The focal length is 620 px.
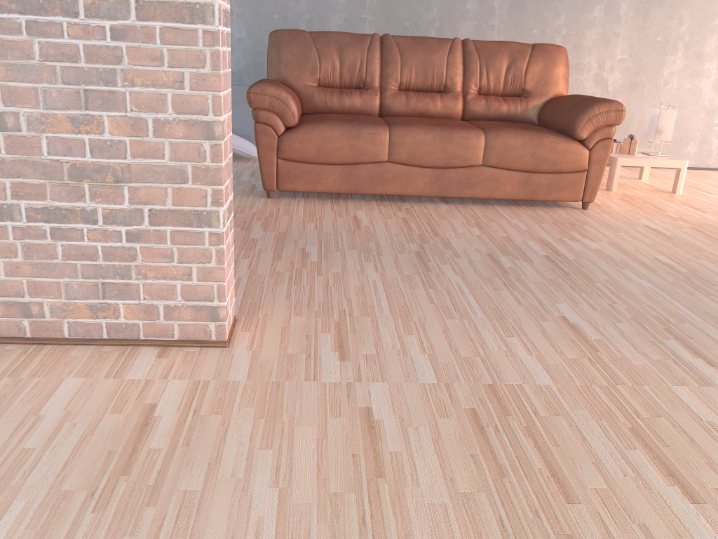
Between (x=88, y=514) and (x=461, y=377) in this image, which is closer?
(x=88, y=514)

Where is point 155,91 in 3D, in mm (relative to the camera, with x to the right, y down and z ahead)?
(-522, -455, 1593)

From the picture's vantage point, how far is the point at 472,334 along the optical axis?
2017 mm

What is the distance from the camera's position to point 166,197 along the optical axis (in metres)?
1.69

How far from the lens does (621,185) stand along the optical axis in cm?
464

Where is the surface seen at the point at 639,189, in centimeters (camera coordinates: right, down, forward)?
(203, -58, 451)

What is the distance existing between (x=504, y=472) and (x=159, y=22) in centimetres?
134

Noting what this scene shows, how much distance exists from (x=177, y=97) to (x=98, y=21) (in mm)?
250

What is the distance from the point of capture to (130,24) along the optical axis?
5.04 ft

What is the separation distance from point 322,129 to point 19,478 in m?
2.62

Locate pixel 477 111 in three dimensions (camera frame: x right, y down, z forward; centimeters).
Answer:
(79, -104, 413)

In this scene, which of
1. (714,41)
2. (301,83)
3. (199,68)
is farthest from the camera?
(714,41)

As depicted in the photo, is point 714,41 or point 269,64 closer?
point 269,64

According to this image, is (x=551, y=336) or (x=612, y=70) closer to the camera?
(x=551, y=336)

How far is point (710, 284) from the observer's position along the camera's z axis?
261cm

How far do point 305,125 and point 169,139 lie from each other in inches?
78.0

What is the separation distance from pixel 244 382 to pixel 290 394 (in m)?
0.14

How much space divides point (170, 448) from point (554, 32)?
484 cm

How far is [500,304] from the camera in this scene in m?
2.27

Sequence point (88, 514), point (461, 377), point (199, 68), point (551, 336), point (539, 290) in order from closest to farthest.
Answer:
point (88, 514), point (199, 68), point (461, 377), point (551, 336), point (539, 290)

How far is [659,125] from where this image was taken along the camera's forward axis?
4442mm

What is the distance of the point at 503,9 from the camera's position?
5011mm

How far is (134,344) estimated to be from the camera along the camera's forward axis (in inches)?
71.7
